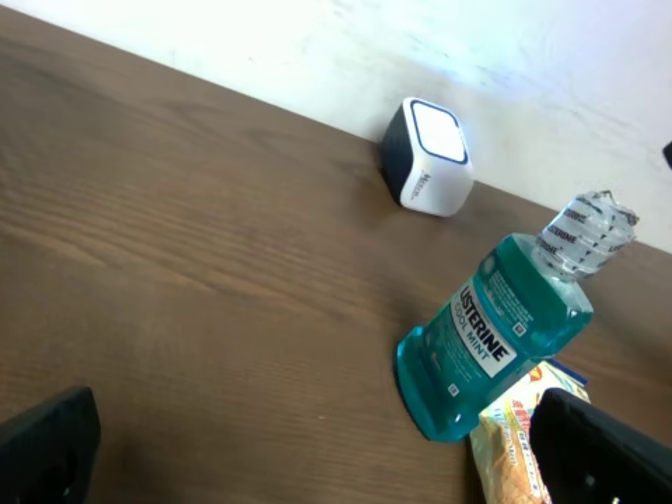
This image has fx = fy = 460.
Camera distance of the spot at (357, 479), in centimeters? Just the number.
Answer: 26.0
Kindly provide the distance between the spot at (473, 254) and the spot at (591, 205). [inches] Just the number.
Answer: 11.9
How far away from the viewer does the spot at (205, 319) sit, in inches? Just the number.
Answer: 11.6
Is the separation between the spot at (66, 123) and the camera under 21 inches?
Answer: yes
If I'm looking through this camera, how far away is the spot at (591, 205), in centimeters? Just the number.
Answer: 22.2
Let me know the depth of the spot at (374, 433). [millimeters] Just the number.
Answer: 288
